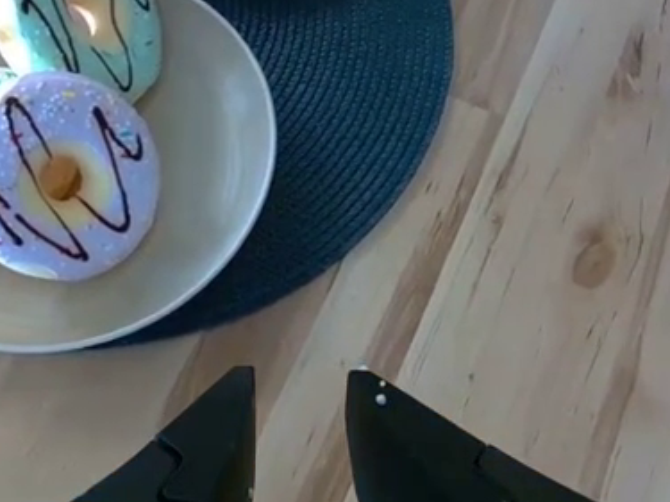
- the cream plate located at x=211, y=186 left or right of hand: Left.
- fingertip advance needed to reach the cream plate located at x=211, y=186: 0.182 m.
